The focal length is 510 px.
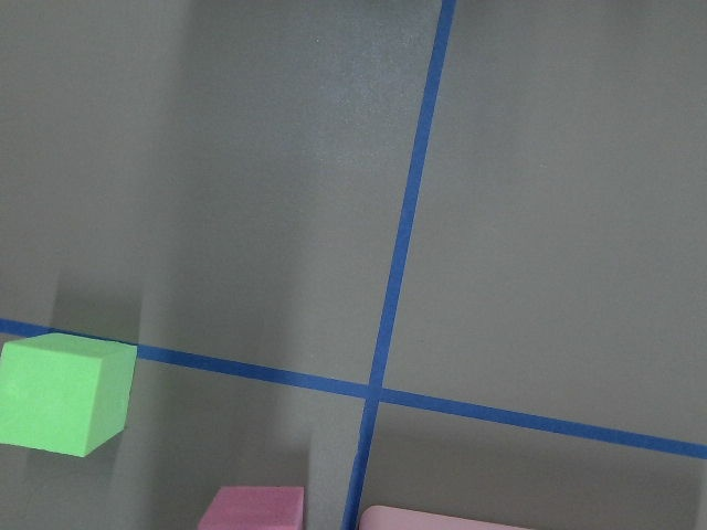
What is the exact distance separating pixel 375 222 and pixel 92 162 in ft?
0.684

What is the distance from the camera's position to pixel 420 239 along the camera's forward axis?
37.1cm

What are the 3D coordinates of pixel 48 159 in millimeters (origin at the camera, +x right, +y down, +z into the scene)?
(-220, -75, 366)

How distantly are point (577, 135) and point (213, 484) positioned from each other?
0.366m

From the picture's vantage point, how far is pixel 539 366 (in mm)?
372

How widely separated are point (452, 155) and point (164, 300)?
23.4 centimetres

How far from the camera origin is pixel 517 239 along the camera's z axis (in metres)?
0.373

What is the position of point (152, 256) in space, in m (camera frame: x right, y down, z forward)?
(-0.144, -0.005, 0.367)

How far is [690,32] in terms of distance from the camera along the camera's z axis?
377 mm

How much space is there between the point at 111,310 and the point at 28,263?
0.225 ft

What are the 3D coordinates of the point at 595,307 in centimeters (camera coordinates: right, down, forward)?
(17.8, 3.3, 37.4)

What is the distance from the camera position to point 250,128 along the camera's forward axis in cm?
37.0

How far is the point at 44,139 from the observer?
0.367 metres

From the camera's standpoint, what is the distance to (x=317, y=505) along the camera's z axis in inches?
14.46

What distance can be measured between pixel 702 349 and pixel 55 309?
0.472 m

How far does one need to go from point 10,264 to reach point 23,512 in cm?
17.8

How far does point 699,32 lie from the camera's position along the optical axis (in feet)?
1.239

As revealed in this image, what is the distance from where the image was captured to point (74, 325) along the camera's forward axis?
36.5 centimetres
